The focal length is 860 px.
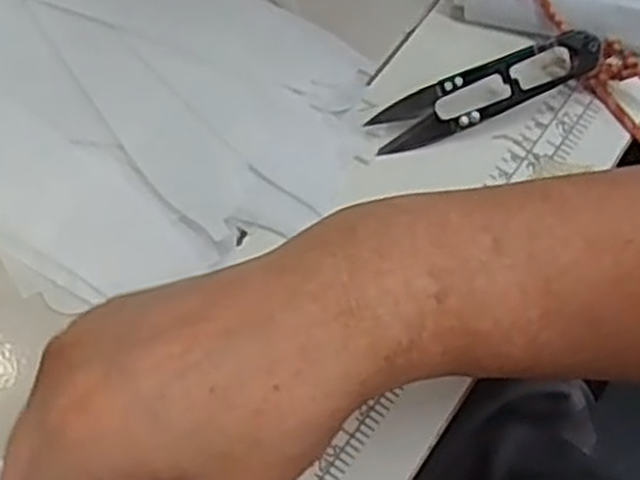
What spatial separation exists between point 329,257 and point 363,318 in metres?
0.022

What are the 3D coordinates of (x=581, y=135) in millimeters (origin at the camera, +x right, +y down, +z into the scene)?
(112, -45, 362)

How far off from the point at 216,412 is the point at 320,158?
0.509 ft

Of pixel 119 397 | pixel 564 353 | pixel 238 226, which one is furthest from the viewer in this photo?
pixel 238 226

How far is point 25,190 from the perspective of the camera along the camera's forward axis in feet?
1.136

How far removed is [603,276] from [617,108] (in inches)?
6.00

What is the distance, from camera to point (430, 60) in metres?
0.376

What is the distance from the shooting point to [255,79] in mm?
366

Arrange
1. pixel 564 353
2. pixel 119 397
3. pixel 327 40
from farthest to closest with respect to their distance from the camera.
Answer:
pixel 327 40, pixel 564 353, pixel 119 397

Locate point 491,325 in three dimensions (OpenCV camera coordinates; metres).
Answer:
(0.048, 0.024, 0.235)

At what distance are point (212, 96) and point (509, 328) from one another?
177mm

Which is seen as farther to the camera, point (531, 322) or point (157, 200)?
point (157, 200)

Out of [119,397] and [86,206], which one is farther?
[86,206]

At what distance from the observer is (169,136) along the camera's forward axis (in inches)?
13.82

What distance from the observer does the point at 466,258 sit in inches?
9.32

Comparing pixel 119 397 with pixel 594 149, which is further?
pixel 594 149

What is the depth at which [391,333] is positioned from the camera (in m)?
0.230

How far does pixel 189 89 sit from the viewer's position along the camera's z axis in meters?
0.358

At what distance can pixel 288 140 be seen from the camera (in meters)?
0.356

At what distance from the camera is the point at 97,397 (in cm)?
22.2

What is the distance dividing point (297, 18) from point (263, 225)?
10.1 centimetres

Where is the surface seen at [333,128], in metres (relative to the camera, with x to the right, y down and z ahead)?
(0.006, -0.046, 0.361)

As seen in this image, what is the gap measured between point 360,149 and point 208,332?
14.8 cm
